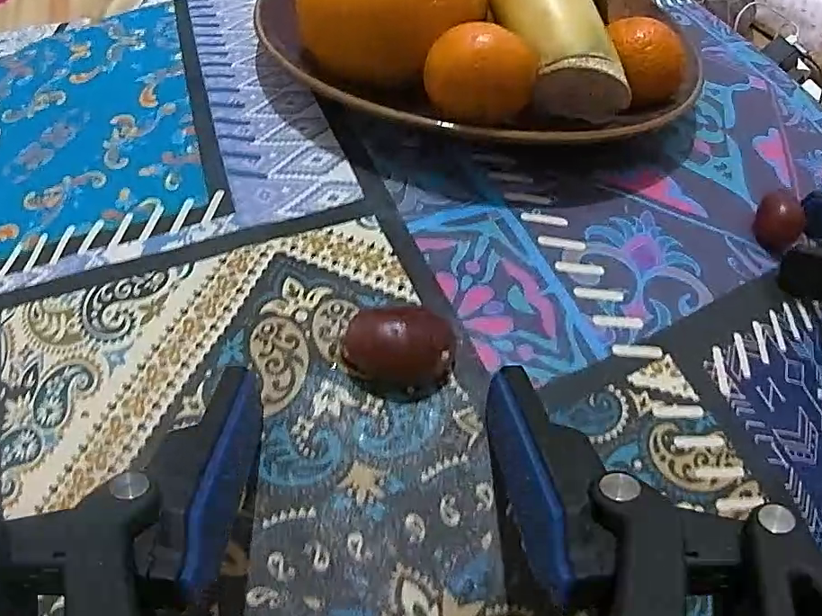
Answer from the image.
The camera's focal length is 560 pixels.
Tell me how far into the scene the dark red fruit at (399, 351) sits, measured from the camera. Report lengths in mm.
123 millimeters

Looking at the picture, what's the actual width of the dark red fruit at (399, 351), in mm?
26 millimeters

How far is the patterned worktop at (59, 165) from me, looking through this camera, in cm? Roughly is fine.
18 centimeters

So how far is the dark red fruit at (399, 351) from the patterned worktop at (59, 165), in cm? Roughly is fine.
14 centimeters

